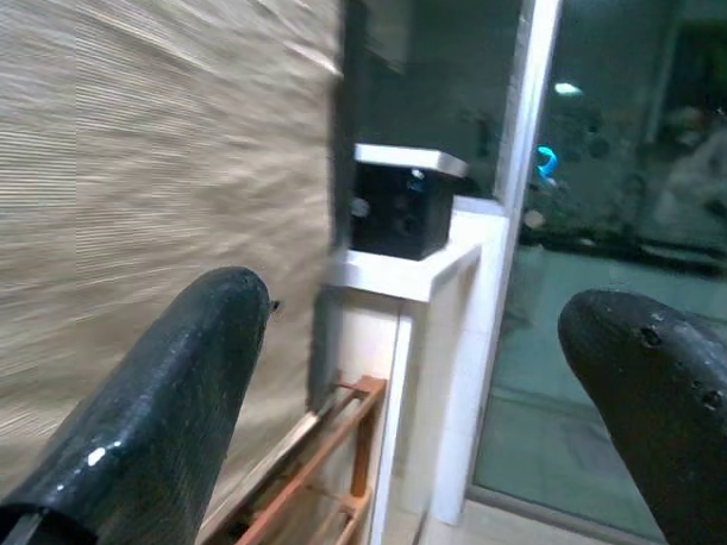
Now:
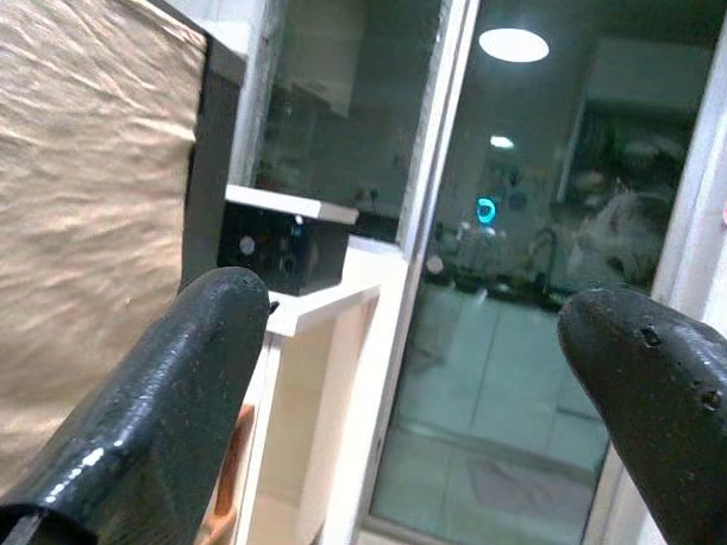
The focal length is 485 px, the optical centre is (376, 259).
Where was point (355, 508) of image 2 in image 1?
[462, 478]
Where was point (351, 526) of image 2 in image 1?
[459, 495]
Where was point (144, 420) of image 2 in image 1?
on the gripper
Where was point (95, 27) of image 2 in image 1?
out of view
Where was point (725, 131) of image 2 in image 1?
out of view
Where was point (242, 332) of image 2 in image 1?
on the gripper
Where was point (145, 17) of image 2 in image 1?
out of view
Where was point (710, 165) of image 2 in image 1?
out of view
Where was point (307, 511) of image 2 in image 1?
[420, 483]
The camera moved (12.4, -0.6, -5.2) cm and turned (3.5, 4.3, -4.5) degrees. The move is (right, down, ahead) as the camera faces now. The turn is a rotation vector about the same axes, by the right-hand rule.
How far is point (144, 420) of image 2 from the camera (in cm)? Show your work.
Match in image 1: it moves with the camera, so can't triangulate
Depth by eye ~ 5.8 cm
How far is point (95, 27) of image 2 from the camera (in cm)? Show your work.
Match in image 1: out of view, so can't triangulate
Depth by eye ~ 35.7 cm
